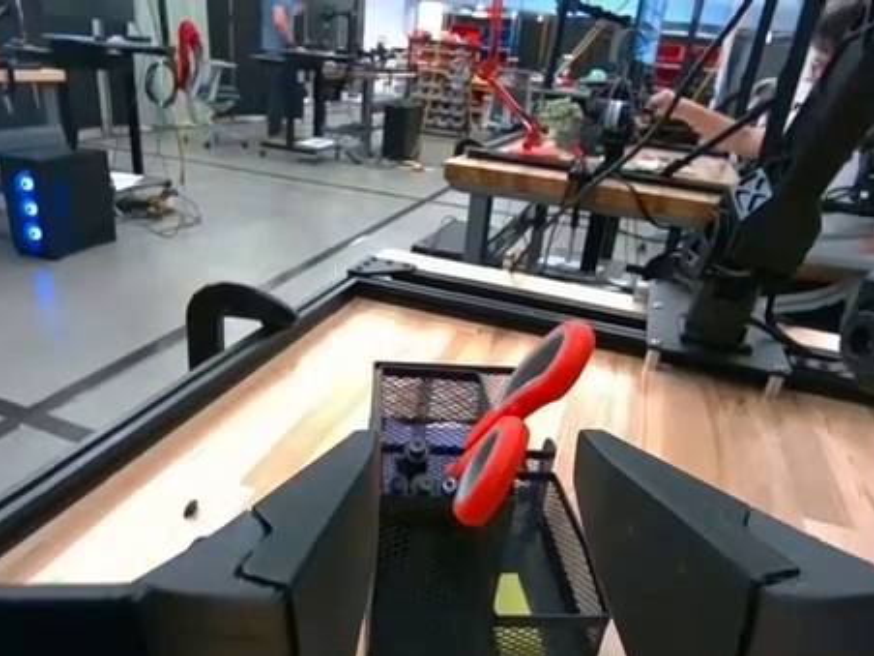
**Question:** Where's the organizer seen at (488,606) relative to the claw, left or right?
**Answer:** right

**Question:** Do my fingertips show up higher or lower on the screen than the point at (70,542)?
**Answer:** higher

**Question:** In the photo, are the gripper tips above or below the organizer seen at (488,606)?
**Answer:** above

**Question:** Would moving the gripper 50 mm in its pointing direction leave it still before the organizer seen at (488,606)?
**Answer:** yes

